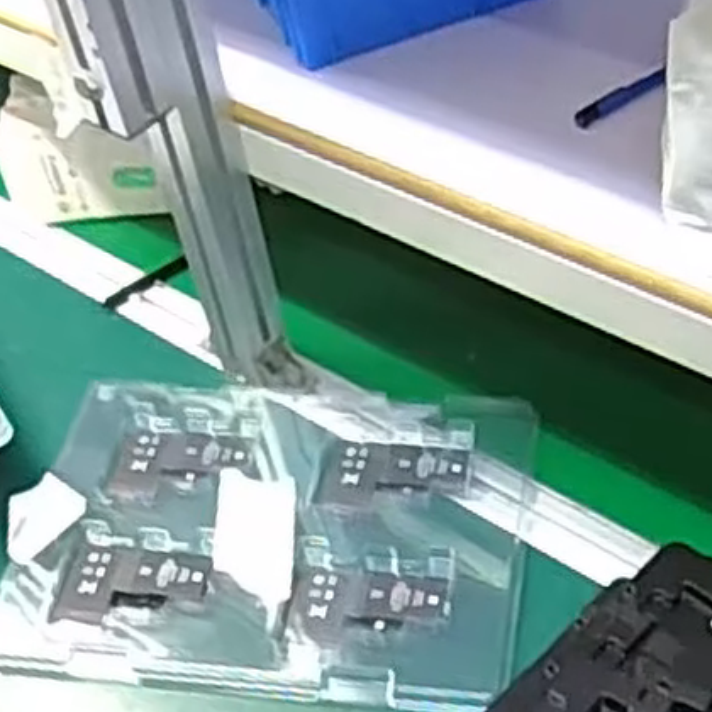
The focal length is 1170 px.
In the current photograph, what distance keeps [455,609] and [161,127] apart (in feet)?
1.109

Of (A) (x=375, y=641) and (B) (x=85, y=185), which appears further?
(B) (x=85, y=185)

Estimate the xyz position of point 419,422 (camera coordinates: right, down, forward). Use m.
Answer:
(0.044, 0.047, 0.809)

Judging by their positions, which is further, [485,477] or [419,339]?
[419,339]

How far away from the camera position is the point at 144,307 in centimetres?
94.3

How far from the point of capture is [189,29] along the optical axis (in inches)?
26.61

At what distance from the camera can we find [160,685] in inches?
27.71

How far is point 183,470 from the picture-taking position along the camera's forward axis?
0.811 m

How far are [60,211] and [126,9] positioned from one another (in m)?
0.402

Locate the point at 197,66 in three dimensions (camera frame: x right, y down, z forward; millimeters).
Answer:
(-91, -167, 692)

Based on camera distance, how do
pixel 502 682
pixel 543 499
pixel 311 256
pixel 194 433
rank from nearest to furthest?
pixel 502 682, pixel 543 499, pixel 194 433, pixel 311 256

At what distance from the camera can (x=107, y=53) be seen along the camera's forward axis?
641 millimetres

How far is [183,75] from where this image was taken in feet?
2.260

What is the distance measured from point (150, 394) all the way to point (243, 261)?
0.444ft

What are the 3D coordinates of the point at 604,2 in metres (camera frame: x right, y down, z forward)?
(0.157, -0.223, 0.747)

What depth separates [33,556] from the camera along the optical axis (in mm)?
764

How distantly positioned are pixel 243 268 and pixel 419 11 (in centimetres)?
20.4

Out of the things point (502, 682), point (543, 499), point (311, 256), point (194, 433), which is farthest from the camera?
point (311, 256)

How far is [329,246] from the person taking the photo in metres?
0.992

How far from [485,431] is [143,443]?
24.3 cm

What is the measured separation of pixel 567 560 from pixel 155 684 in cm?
26.4

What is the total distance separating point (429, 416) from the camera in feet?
2.671

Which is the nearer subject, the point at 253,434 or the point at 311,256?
the point at 253,434
